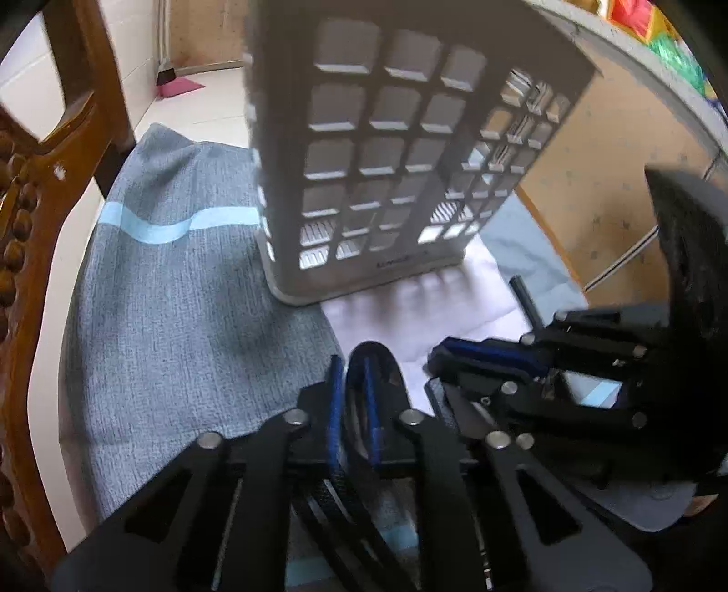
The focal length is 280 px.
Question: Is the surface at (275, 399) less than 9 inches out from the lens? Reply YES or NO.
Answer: YES

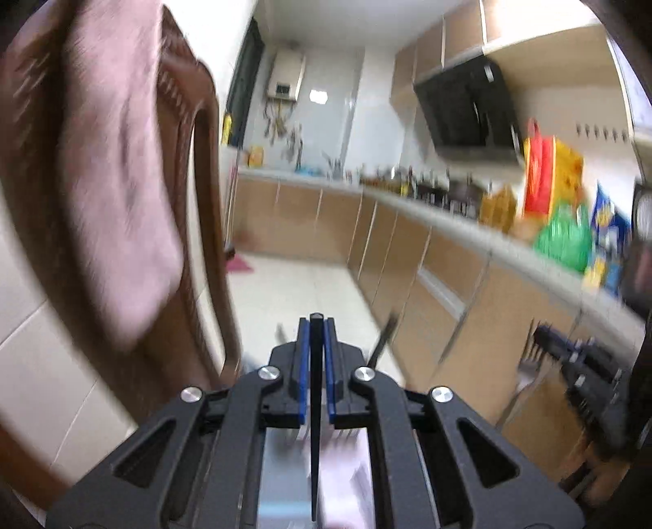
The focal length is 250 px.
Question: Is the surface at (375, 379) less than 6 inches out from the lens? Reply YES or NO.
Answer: YES

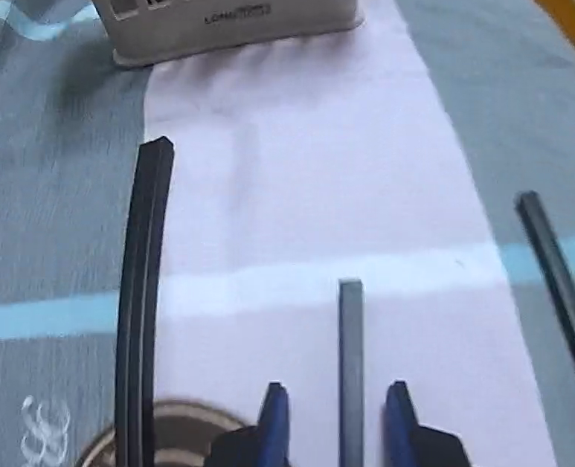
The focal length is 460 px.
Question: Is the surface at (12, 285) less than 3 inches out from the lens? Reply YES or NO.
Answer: NO

